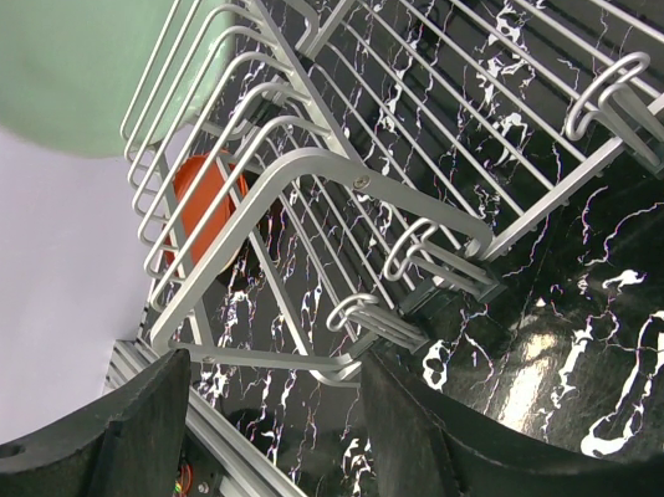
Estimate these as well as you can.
### How far must the jaws travel forward to reach the level of the plate @ (x=52, y=62) in cm? Number only.
27.2

### The plate @ (x=52, y=62) left of the gripper? (yes/no)
Yes.

